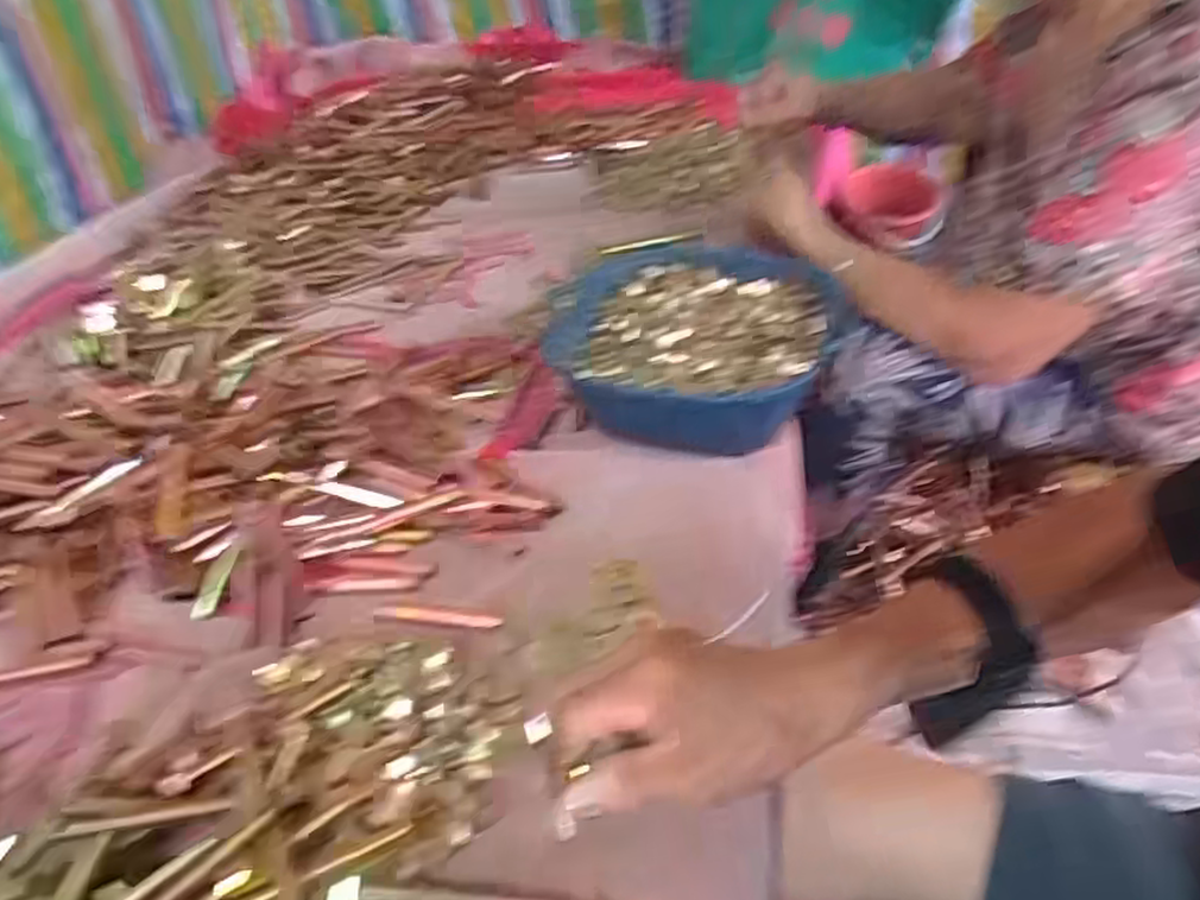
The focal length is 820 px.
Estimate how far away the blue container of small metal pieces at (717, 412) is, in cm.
70.7
